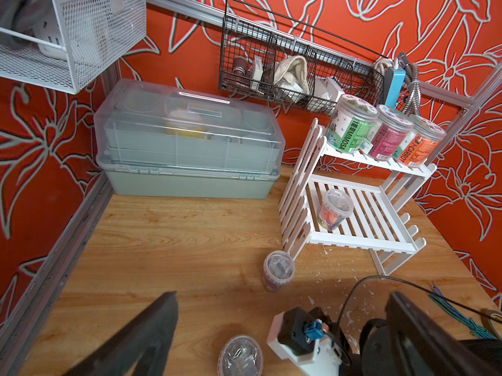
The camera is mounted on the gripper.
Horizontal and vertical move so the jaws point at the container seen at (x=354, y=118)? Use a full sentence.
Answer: In the wrist camera view, aligning the jaws with the container seen at (x=354, y=118) takes a move of 14.1cm right and 0.9cm up.
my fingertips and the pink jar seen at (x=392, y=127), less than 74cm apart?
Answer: yes
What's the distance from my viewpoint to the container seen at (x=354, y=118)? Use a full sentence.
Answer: The depth of the container seen at (x=354, y=118) is 39.6cm.
